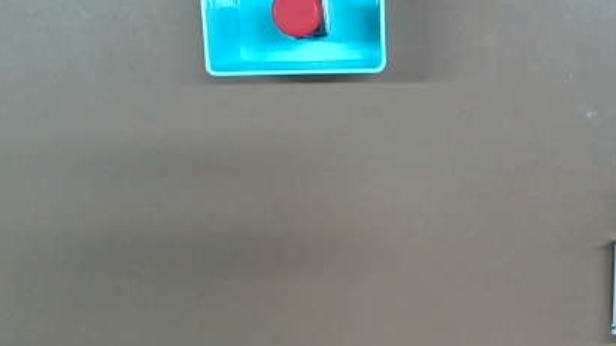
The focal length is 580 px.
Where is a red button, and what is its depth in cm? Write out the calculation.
Pixel: (296, 8)
Endpoints: (272, 11), (321, 11)
Size in the image = 321 - 272 = 49 px
Physical size ~ 3.7 cm
Depth = focal length * physical size / size in the image = 580 * 3.7 / 49 = 43.8 cm
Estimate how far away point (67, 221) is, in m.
0.563
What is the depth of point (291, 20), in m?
0.441
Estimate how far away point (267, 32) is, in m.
0.520
